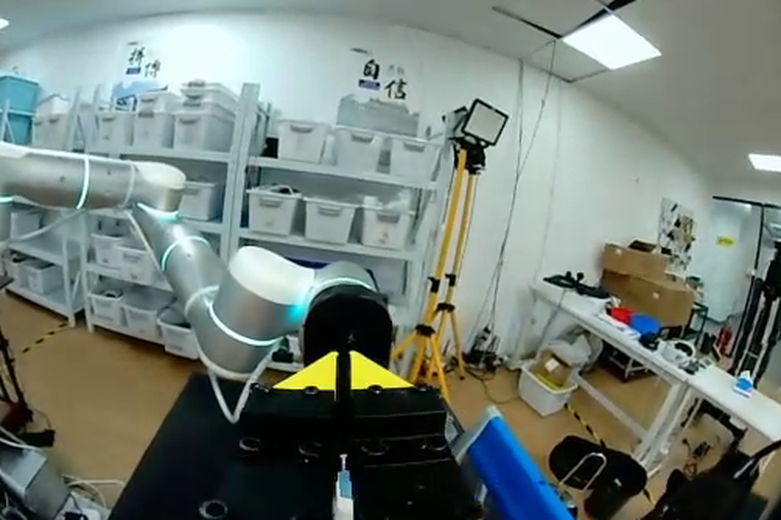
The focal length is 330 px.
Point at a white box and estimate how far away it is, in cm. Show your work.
Position in the image: (327, 215)
Edges: (306, 218), (352, 223)
Size in pixels = √((352 − 306)² + (223 − 218)²) = 46 px
Actual size ≈ 25.2 cm
Distance = focal length × actual size / size in pixels = 330 × 25.2 / 46 = 180.8 cm
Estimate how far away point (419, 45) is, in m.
2.212
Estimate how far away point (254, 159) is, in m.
1.772
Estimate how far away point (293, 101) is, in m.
2.237
